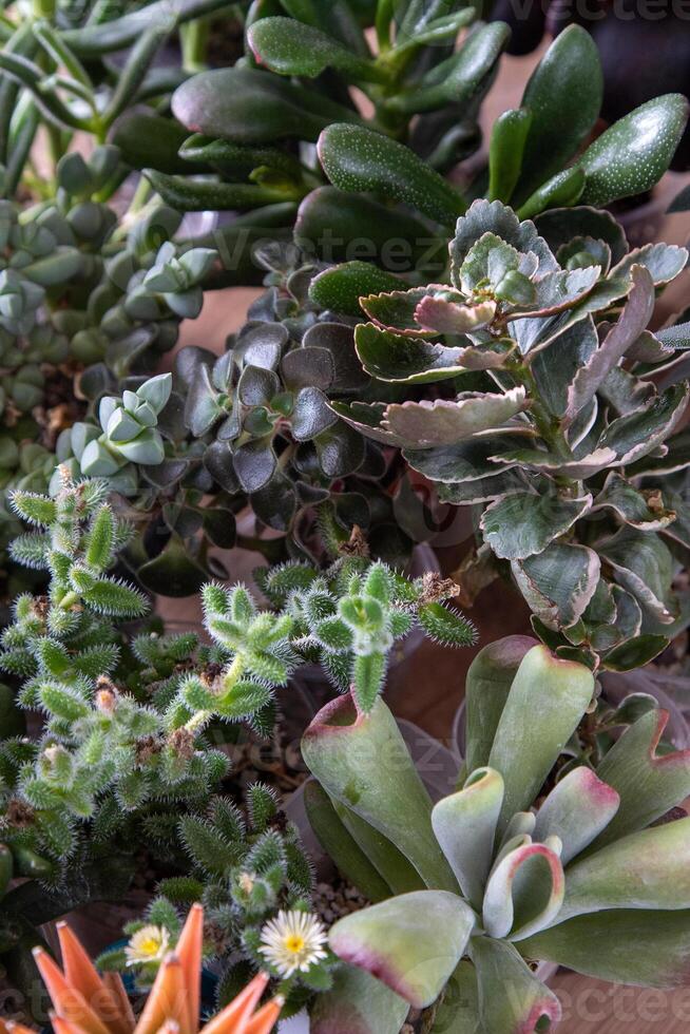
How far is the bumpy textured leaf located at x=613, y=343 from where the picture was taken? Reply in plain English. The bumpy textured leaf located at x=613, y=343 has a depth from the camera of 36.8cm.
Give your best guess for how wide the white daisy-like flower located at x=292, y=941 is. Reply in plain English. The width across the white daisy-like flower located at x=292, y=941 works out to 1.6cm.
How far away from the viewer does the thick green jade leaf located at x=376, y=781 sit? Reply in plain English. The camera sees the thick green jade leaf located at x=376, y=781 at a depth of 38.7cm.
distance camera the white daisy-like flower located at x=292, y=941
Reply in plain English. The photo places the white daisy-like flower located at x=292, y=941 at a depth of 34.0cm.
